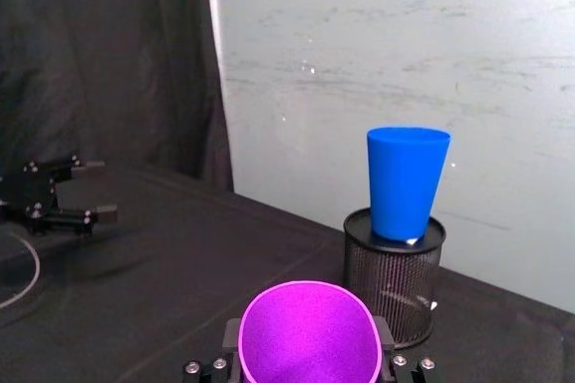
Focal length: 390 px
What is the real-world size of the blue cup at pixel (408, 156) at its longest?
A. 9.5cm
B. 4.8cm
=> A.
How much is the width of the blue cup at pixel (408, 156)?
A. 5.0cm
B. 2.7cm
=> A.
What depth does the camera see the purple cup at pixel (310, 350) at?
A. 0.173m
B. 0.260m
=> A.
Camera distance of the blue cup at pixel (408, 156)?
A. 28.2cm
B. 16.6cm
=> A.
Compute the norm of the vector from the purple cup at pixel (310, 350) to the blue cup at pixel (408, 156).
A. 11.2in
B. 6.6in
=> B.
